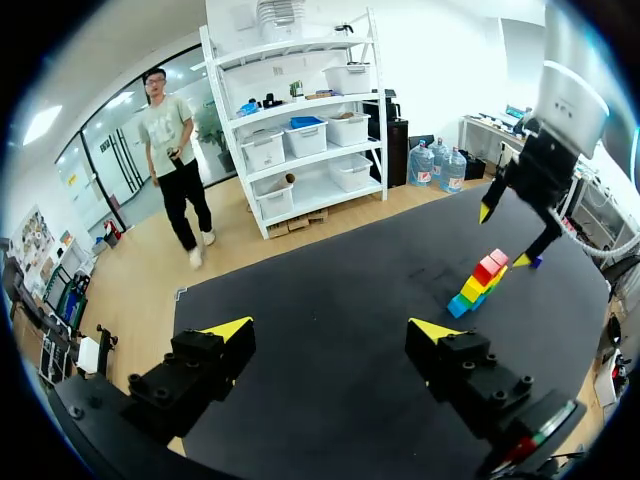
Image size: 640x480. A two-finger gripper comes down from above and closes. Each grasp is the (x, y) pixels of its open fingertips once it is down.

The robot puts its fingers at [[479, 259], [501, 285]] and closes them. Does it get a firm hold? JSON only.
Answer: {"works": true}

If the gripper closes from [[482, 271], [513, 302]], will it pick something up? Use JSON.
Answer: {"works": false, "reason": "finger_hits_object"}

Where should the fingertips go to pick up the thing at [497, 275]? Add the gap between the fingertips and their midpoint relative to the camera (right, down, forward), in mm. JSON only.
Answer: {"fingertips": [[474, 261], [502, 286]], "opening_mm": 65, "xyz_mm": [254, 47, 264]}

